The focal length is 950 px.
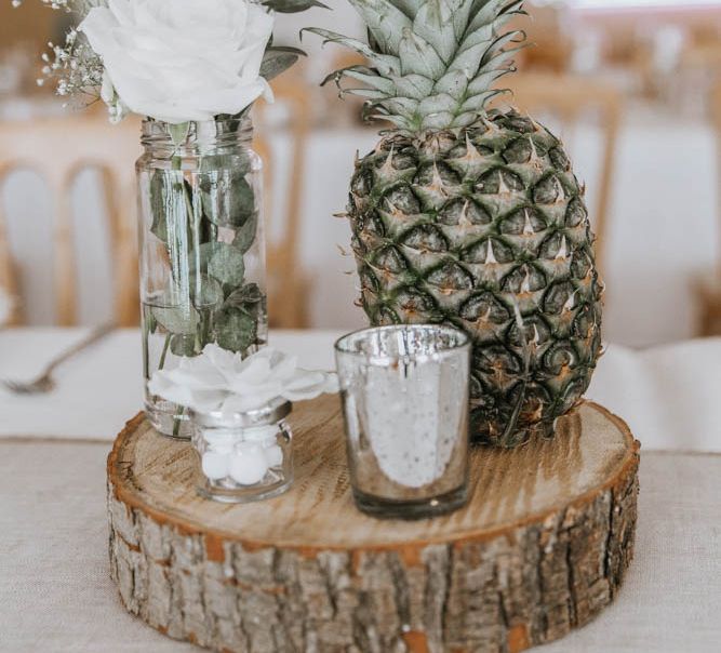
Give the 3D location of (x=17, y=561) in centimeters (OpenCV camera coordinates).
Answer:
(-21, 15, 59)

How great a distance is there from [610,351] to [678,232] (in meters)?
0.94

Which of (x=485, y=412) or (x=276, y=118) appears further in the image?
(x=276, y=118)

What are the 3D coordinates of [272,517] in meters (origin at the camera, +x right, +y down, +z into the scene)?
(-0.05, 0.10, 0.50)

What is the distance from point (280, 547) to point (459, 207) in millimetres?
235

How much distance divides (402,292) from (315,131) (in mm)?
1589

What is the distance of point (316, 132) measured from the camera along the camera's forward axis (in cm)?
210

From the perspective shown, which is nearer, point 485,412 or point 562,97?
point 485,412

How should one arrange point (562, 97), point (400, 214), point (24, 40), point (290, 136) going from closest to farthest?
point (400, 214) < point (562, 97) < point (290, 136) < point (24, 40)

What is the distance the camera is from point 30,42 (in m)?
4.37

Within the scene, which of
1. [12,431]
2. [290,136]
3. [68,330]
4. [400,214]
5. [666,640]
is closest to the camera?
[666,640]

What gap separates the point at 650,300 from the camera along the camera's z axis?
189cm

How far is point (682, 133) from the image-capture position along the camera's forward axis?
190 cm

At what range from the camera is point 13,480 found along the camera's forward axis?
2.35 ft

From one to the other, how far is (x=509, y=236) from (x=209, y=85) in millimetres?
198

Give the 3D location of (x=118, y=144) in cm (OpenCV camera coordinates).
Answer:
(-35, -27, 140)

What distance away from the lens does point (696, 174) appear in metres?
1.82

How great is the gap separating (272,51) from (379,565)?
1.10 feet

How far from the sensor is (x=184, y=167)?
1.98 ft

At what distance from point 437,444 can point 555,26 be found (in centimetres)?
283

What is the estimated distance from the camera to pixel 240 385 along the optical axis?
0.51m

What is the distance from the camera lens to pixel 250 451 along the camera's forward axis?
1.73ft
